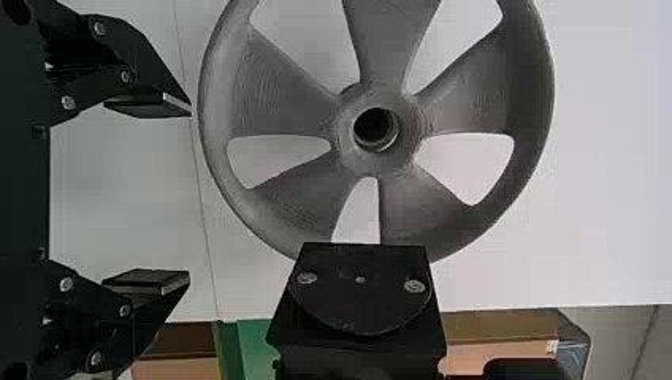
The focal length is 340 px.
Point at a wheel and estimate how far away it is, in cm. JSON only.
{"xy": [488, 97], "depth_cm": 29.3}
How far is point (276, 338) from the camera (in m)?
0.156
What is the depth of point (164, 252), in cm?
44.9
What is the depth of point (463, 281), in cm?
48.0
